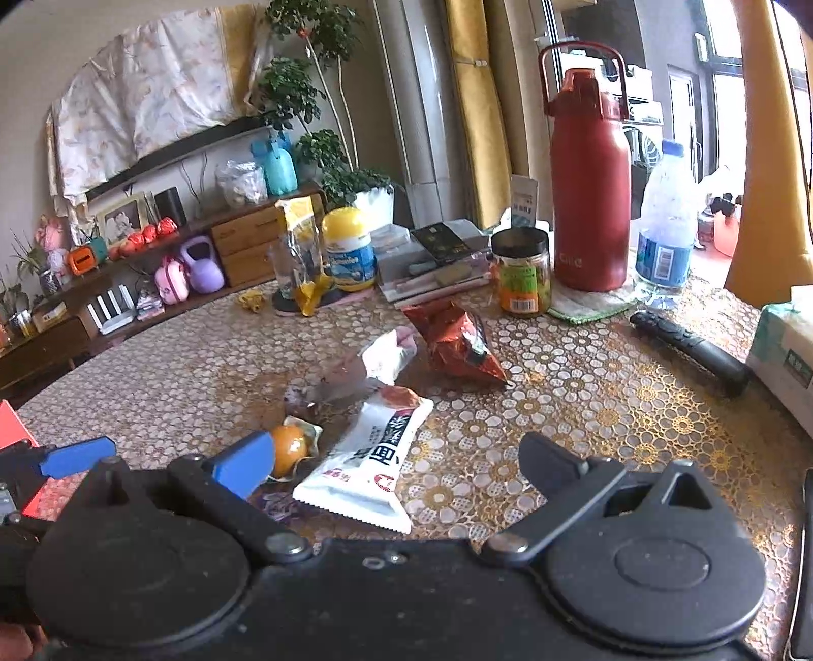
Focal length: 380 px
1. Guess the length of the crumpled red foil bag at pixel <457, 340>. Reply in plain English.
It measures roughly 3.3 inches.
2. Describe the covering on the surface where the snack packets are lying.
A flower-patterned tablecloth
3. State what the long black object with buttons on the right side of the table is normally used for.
Controlling a TV or other device
4. Grasp planning: width of the crumpled red foil bag at pixel <457, 340>? Reply in plain English.
It measures about 1.7 inches.
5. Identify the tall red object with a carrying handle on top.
It is a large red water bottle.
6. Let me check the distance from the crumpled red foil bag at pixel <457, 340> to the white packet at pixel <366, 457>. Reply in plain English.
roughly 4.6 inches
